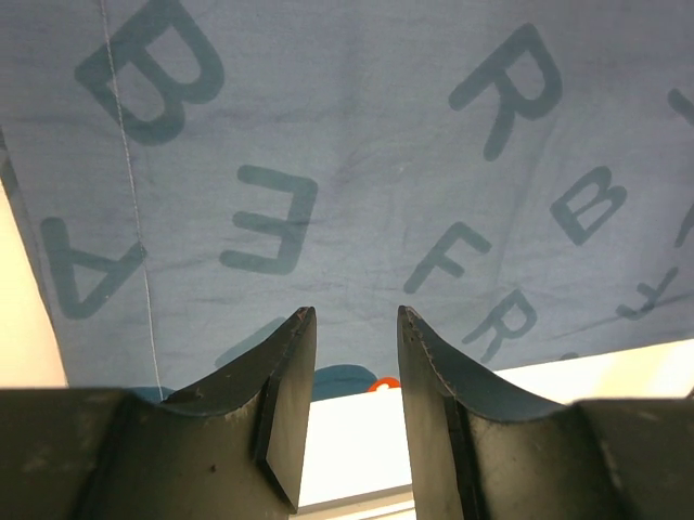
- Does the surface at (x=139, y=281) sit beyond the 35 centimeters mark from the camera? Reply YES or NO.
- NO
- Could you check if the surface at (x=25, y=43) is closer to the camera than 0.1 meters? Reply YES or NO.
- NO
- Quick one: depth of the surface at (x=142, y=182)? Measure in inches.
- Depth: 8.0 inches.
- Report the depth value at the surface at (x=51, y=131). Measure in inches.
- It's 7.2 inches away.
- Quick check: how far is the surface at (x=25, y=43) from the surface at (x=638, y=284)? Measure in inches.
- It comes to 16.4 inches.
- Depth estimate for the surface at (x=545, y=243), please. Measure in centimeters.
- That's 29.3 centimeters.
